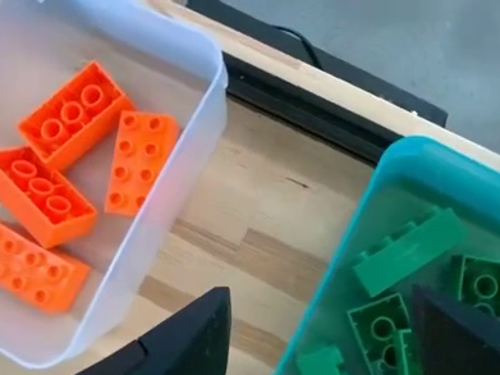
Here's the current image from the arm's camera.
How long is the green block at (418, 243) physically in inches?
It's 2.6 inches long.
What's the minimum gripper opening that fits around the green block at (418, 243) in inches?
About 0.9 inches, judging by the image.
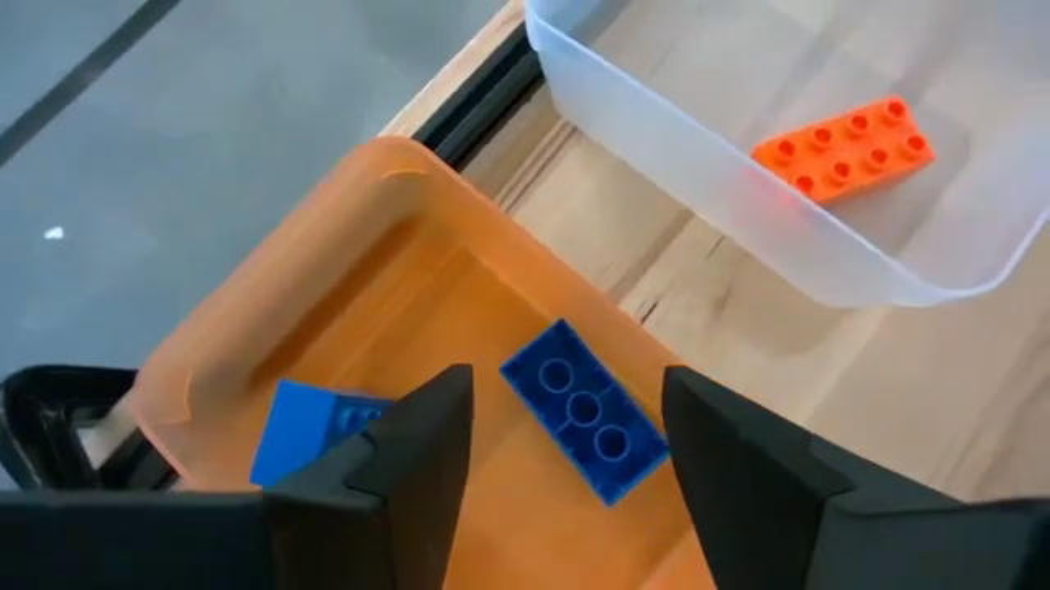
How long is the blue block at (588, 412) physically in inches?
It's 2.5 inches long.
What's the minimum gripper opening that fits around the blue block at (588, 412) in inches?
About 1.2 inches, judging by the image.
